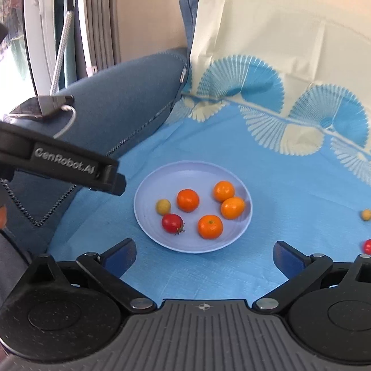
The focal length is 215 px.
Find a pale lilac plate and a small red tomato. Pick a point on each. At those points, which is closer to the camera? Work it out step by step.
Pale lilac plate: at (153, 186), depth ≈ 37.2 cm
Small red tomato: at (370, 246), depth ≈ 29.4 cm
Compare the depths: 29.4 < 37.2
Closer: small red tomato
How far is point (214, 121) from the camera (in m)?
0.525
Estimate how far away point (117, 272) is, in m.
0.099
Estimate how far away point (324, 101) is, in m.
0.510
